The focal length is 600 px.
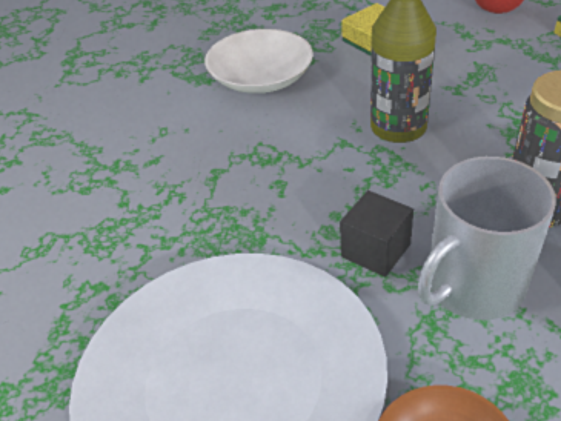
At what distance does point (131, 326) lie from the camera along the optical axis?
1.720ft

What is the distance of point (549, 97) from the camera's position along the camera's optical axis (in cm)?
49.3

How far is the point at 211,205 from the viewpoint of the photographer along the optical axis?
0.644 m

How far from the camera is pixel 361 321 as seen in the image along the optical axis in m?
0.498

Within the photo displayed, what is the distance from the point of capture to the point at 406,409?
0.437 metres

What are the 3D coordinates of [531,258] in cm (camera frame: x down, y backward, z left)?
(3.8, -46.1, -19.9)

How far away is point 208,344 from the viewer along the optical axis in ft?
1.686

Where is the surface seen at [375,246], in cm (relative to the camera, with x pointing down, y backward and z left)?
(3.2, -53.0, -8.5)

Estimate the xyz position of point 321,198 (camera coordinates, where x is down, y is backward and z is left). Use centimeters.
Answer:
(-1.2, -63.5, -4.4)

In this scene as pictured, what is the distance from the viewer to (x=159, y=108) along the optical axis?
779 mm

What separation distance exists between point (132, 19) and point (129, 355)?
604 mm

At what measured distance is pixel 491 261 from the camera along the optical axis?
1.486 ft

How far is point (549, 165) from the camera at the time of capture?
0.516 m
